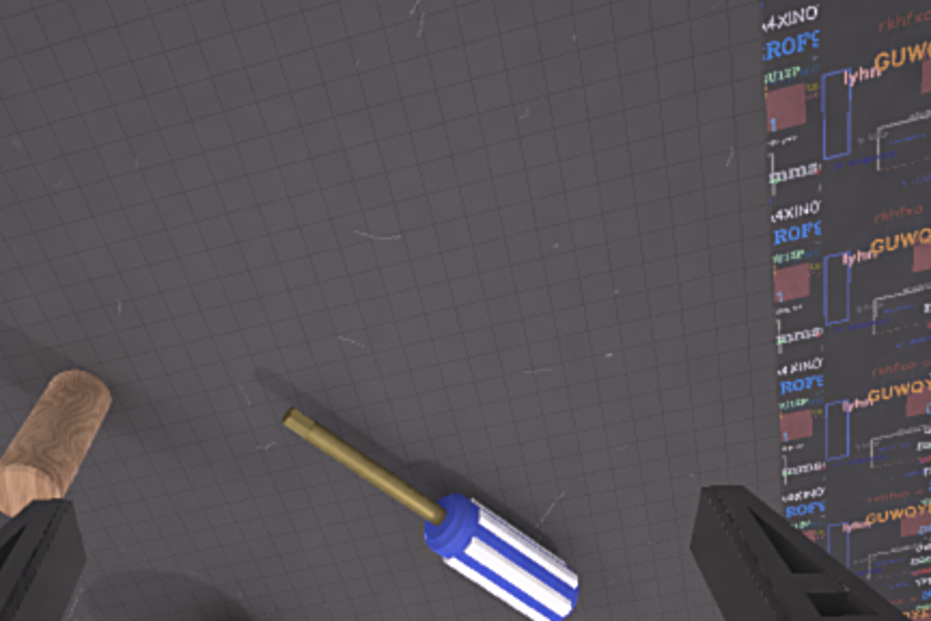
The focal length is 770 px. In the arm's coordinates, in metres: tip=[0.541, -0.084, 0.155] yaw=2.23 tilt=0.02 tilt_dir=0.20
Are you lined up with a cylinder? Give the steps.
Cylinder: at (50, 443)
Where the gripper would land: (378, 153)
Gap right in the image ≈ -0.113 m
Gap up in the image ≈ -0.084 m
Image right, in the arm's axes = (cos(yaw), sin(yaw)) = (cos(2.23), sin(2.23)) = (-0.612, 0.790)
Image up, in the arm's axes = (-sin(yaw), cos(yaw)) = (-0.790, -0.612)
Move = gap right · image right + gap up · image up = -0.113 · (-0.612, 0.790) + (-0.084) · (-0.790, -0.612) = (0.136, -0.038) m
New position = tip + move = (0.541, -0.084) + (0.136, -0.038) = (0.677, -0.122) m
Length of the move = √(0.136² + (-0.038)²) = 0.141 m
Lined up (within 0.02 m)? 0.141 ≥ 0.02, so no
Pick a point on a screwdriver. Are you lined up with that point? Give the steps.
Screwdriver: at (464, 533)
Where the gripper would land: (378, 153)
Gap right in the image ≈ 0.030 m
Gap up in the image ≈ -0.149 m
Image right, in the arm's axes = (cos(yaw), sin(yaw)) = (cos(2.23), sin(2.23)) = (-0.612, 0.790)
Image up, in the arm's axes = (-sin(yaw), cos(yaw)) = (-0.790, -0.612)
Move = gap right · image right + gap up · image up = 0.030 · (-0.612, 0.790) + (-0.149) · (-0.790, -0.612) = (0.099, 0.115) m
New position = tip + move = (0.541, -0.084) + (0.099, 0.115) = (0.640, 0.031) m
Length of the move = √(0.099² + 0.115²) = 0.152 m
Lined up (within 0.02 m)? 0.152 ≥ 0.02, so no
